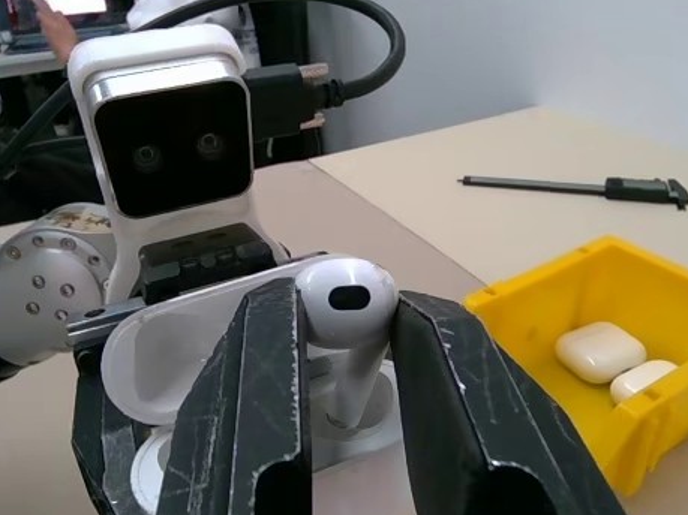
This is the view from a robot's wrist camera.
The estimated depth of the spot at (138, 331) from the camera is 0.125m.
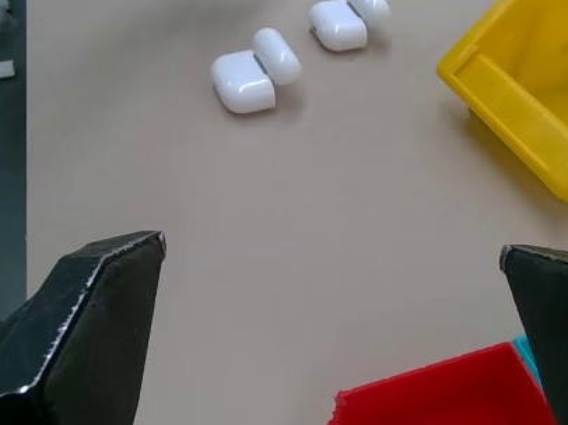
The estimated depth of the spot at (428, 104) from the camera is 0.344m.
